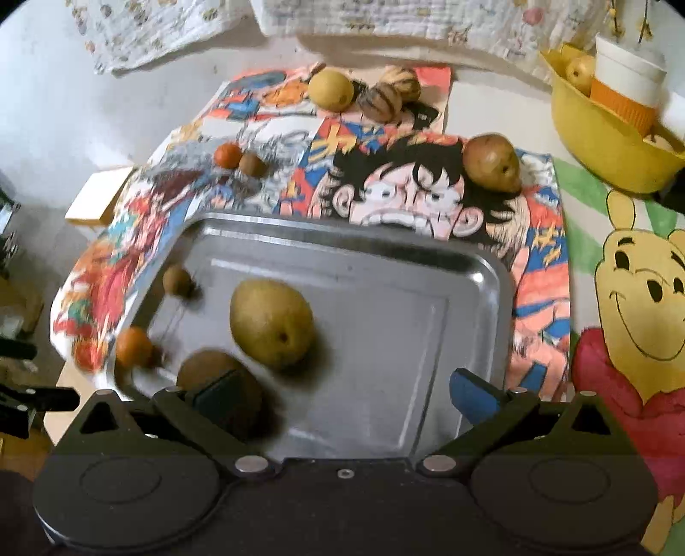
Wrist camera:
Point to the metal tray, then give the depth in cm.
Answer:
(x=385, y=256), 24.7 cm
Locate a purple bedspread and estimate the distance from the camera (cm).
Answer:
I can't find the purple bedspread in this picture.
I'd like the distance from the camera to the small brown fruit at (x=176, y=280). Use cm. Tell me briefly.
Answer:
I'd say 24.4 cm.
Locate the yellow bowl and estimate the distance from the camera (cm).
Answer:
(x=600, y=141), 20.7 cm
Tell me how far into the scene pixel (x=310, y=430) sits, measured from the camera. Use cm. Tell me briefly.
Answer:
Depth: 19.4 cm.
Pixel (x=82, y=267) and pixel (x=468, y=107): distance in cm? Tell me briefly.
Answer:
~52.0 cm
